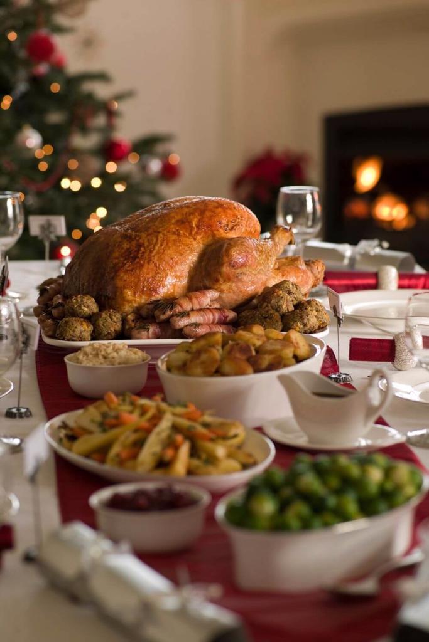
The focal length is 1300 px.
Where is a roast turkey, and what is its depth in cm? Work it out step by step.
Location: (183, 256)
Edges: (68, 266), (320, 262)
Size in pixels = sqrt((320 - 68)^2 + (266 - 262)^2) = 252 px
Physical size ≈ 40.4 cm
Distance = focal length * physical size / size in pixels = 1300 * 40.4 / 252 = 208.4 cm
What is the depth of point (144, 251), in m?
2.05
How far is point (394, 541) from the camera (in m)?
1.27
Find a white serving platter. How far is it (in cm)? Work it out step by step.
Location: (205, 481)
Edges: (50, 445), (264, 468)
Size in pixels = sqrt((264 - 50)^2 + (468 - 445)^2) = 215 px
Physical size ≈ 23.7 cm
Distance = focal length * physical size / size in pixels = 1300 * 23.7 / 215 = 143.3 cm
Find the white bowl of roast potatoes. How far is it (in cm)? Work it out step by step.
Location: (238, 372)
Edges: (161, 382), (322, 362)
Size in pixels = sqrt((322 - 161)^2 + (382 - 362)^2) = 162 px
Physical size ≈ 20.3 cm
Distance = focal length * physical size / size in pixels = 1300 * 20.3 / 162 = 162.9 cm
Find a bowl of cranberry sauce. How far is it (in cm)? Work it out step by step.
Location: (152, 514)
Edges: (94, 510), (205, 515)
Size in pixels = sqrt((205 - 94)^2 + (515 - 510)^2) = 111 px
Physical size ≈ 11.0 cm
Distance = focal length * physical size / size in pixels = 1300 * 11.0 / 111 = 128.8 cm
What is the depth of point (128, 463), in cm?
141.1
